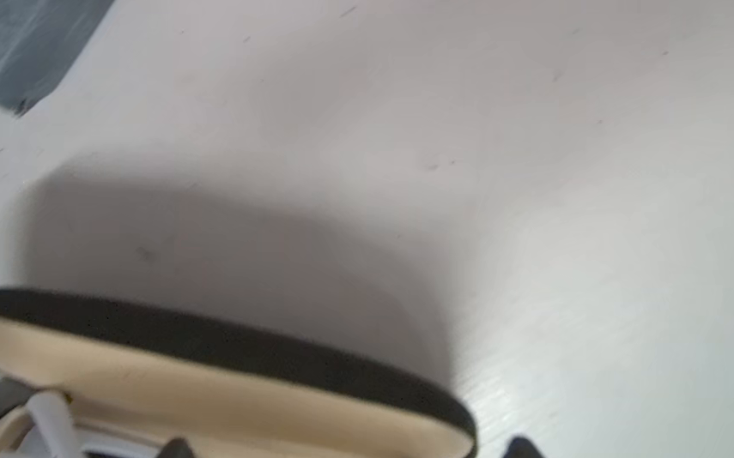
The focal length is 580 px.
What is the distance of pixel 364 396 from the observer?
171 mm

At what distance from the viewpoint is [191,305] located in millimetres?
209

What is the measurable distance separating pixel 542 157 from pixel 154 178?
5.29 inches

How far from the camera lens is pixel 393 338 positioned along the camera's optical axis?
20.6 cm

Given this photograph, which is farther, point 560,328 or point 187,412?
point 560,328

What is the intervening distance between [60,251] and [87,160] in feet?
0.107

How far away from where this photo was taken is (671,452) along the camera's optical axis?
0.676 ft

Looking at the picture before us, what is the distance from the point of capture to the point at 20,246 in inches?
8.24

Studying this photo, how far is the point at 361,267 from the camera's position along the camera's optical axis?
20.3 cm

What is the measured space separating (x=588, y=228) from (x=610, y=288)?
0.020m

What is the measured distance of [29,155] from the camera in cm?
20.4

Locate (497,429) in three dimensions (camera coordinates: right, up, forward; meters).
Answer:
(0.043, -0.061, 0.209)

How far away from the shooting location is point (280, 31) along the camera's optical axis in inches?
7.58

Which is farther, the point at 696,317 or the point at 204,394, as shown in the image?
the point at 696,317

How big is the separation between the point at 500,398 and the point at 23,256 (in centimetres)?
17.6

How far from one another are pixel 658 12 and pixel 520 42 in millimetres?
44

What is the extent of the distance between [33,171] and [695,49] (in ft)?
0.761

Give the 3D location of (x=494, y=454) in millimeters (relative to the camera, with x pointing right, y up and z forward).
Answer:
(42, -69, 210)

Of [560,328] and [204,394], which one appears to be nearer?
[204,394]

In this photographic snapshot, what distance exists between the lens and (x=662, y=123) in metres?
0.190

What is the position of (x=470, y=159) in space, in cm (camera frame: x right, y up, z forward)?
(3.5, 2.3, 19.6)
